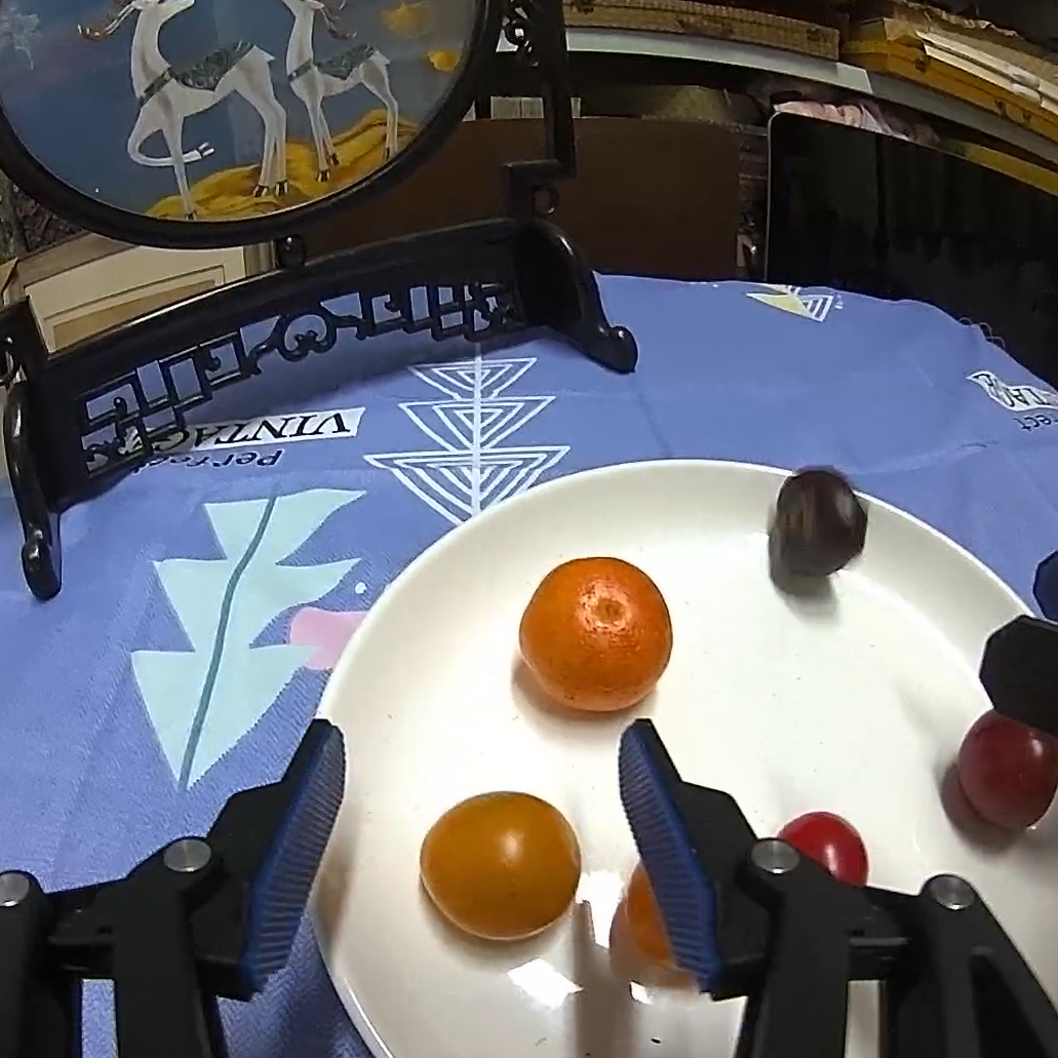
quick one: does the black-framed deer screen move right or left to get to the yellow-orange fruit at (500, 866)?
right
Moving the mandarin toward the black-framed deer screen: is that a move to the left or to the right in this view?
left
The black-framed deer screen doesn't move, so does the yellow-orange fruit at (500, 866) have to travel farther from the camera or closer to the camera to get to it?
farther
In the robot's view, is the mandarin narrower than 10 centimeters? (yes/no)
Yes.
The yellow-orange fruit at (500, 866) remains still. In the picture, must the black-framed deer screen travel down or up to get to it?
down
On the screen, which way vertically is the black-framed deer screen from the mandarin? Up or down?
up
